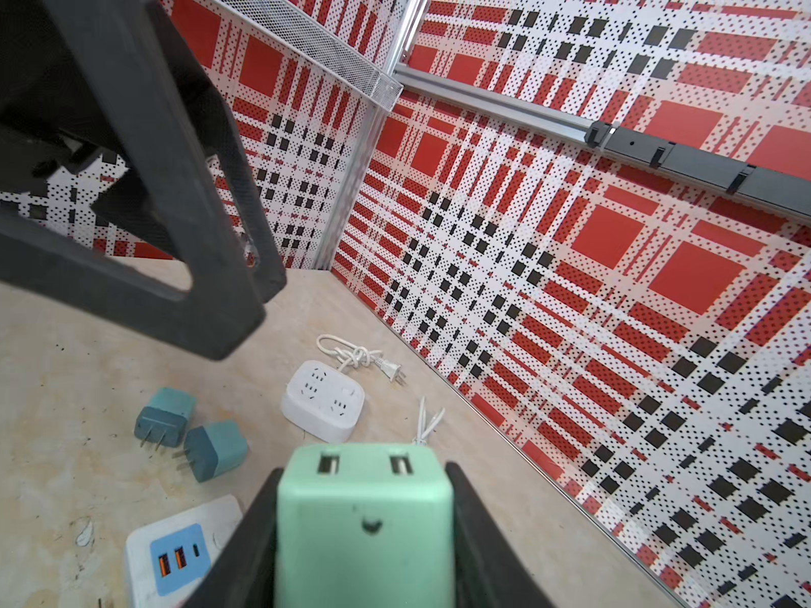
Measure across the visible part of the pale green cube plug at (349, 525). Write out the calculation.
Real size ≈ 3.8 cm
Opposite edges: (277, 525), (452, 525)
Size in the image = 452 − 277 = 175 px
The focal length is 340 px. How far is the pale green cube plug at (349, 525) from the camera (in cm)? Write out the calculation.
Distance = focal length × real size / size in the image = 340 × 3.8 / 175 = 7.4 cm
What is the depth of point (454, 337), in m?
0.710
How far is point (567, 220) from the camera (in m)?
0.557
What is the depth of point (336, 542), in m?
0.072
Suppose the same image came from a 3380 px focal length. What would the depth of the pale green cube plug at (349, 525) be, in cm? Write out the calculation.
Distance = focal length × real size / size in the image = 3380 × 3.8 / 175 = 73.4 cm
